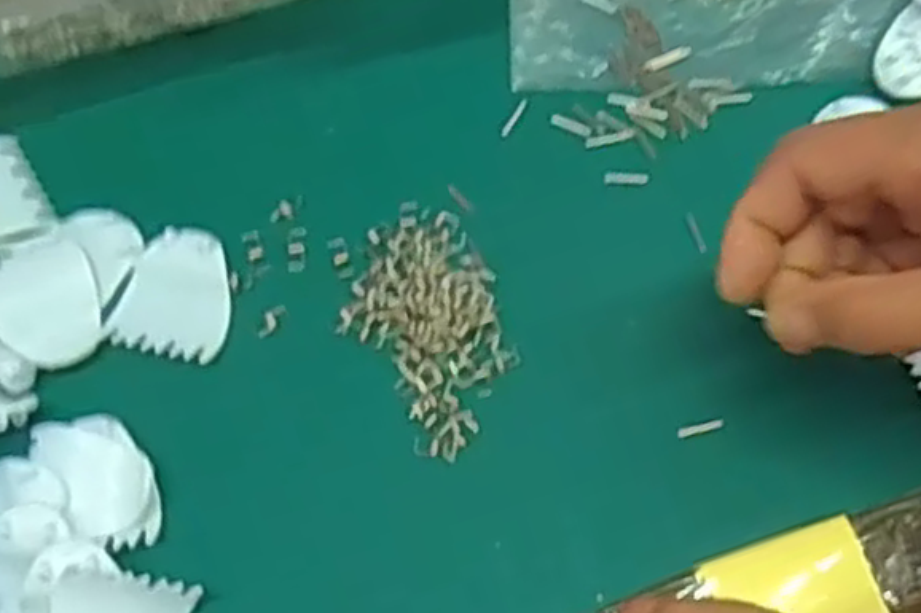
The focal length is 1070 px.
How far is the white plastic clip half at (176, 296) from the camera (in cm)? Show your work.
Edge pixels: (171, 227), (170, 358)
Physical span ~ 4.5 cm
Span in the image = sqrt((171 - 170)**2 + (358 - 227)**2) = 131 px
Depth = focal length * physical span / span in the image = 1070 * 4.5 / 131 = 36.8 cm
